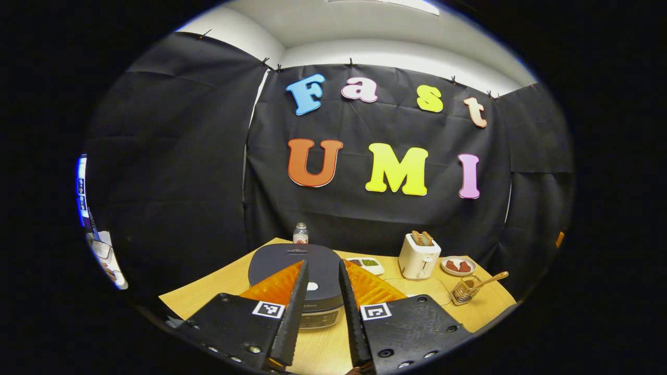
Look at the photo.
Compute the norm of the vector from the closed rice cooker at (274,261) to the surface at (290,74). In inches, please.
47.3
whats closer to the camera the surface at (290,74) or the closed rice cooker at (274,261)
closed rice cooker at (274,261)
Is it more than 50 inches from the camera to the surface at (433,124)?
no
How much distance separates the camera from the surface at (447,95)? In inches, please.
27.0
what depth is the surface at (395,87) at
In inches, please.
30.2
